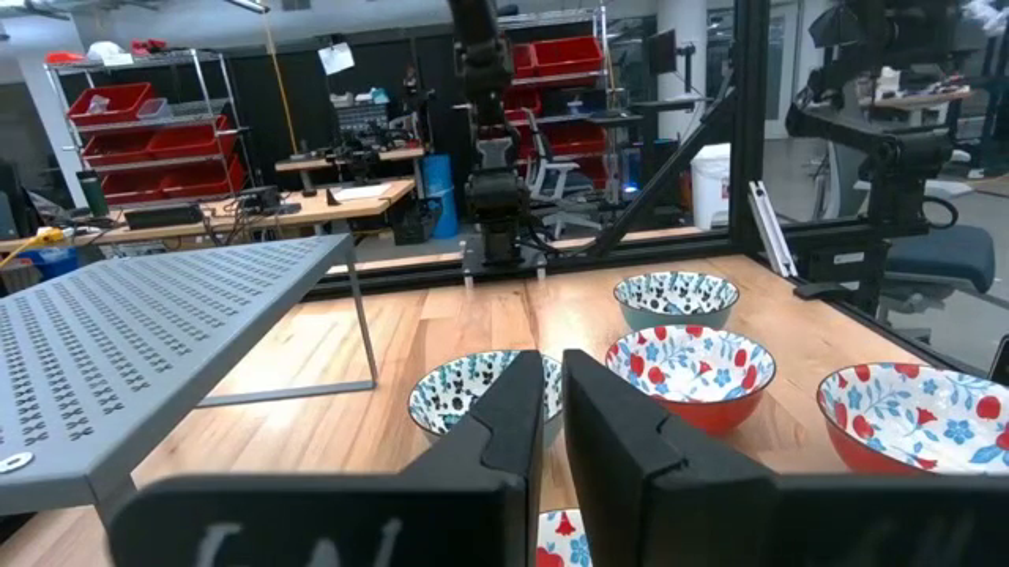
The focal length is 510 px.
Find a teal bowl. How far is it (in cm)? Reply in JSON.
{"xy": [664, 298], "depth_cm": 53.9}
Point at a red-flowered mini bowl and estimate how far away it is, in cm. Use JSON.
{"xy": [699, 367], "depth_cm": 42.5}
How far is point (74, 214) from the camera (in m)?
2.436
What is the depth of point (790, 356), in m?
0.475
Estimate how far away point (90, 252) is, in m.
2.309
